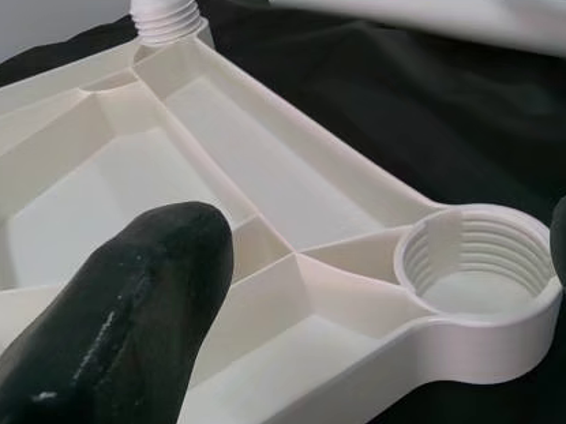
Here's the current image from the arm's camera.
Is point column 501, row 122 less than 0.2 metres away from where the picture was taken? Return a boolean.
False
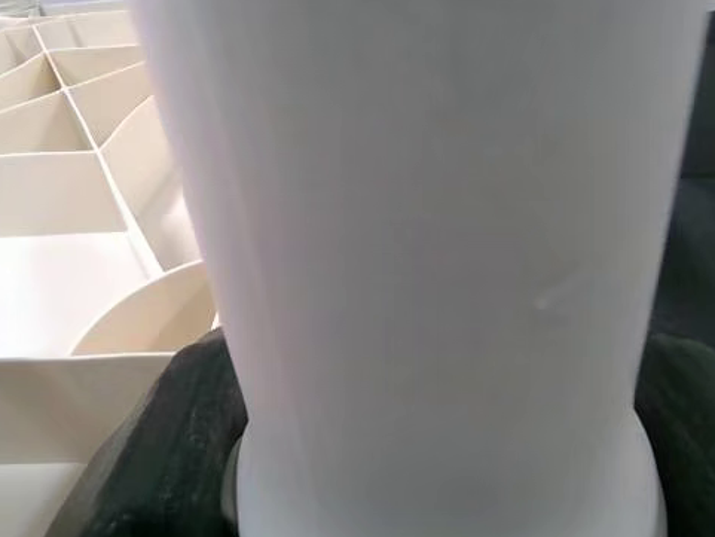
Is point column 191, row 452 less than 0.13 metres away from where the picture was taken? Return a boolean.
True
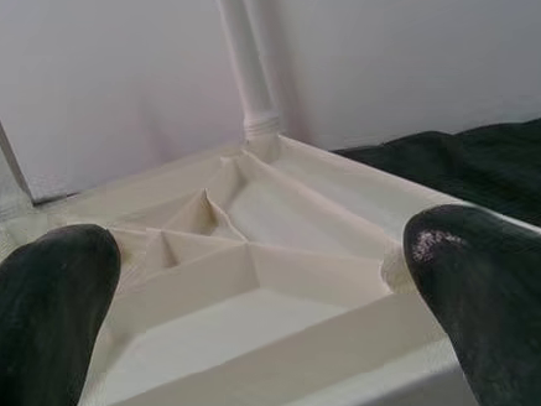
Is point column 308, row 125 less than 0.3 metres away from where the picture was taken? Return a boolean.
False
